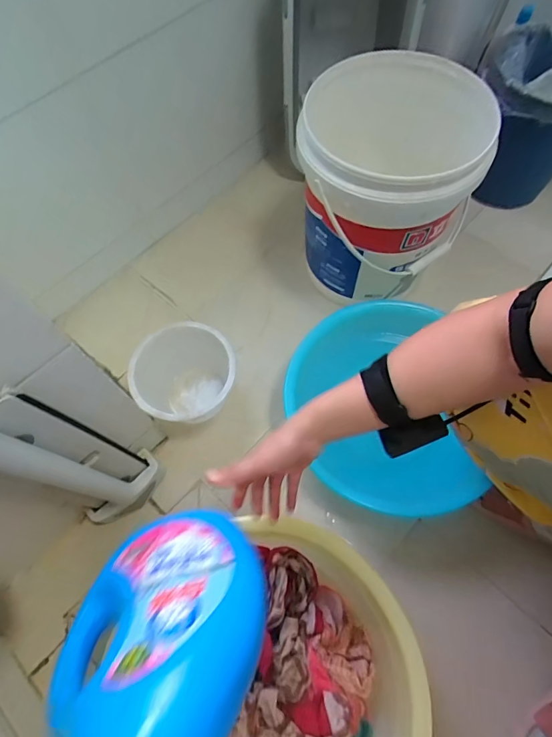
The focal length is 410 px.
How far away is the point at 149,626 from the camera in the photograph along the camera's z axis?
273mm

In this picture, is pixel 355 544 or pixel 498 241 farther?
pixel 498 241

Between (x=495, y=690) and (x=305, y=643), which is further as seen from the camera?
(x=495, y=690)

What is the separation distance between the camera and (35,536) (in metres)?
0.696

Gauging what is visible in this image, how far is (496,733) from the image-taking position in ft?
1.990

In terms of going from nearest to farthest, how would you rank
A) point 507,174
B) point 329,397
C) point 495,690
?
1. point 329,397
2. point 495,690
3. point 507,174

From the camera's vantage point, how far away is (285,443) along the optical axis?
43.7cm

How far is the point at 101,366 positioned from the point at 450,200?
0.722 m

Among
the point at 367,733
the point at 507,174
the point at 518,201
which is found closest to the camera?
the point at 367,733

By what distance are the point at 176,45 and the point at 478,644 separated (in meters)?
1.438

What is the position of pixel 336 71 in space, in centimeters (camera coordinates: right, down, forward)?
(10.1, -49.6, 68.3)

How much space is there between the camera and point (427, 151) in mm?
836

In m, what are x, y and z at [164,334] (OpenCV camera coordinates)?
(-0.203, -0.063, 0.745)

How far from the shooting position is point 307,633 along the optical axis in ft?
1.830

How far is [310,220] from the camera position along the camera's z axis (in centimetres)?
76.6

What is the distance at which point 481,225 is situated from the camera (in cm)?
106.5

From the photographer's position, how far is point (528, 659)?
643 mm

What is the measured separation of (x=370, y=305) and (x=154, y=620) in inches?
24.20

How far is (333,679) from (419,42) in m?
1.332

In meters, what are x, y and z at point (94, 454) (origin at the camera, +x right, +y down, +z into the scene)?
(-0.254, 0.120, 0.573)

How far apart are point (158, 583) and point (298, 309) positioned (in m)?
0.788

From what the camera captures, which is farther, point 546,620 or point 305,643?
point 546,620

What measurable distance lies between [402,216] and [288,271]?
0.400 metres
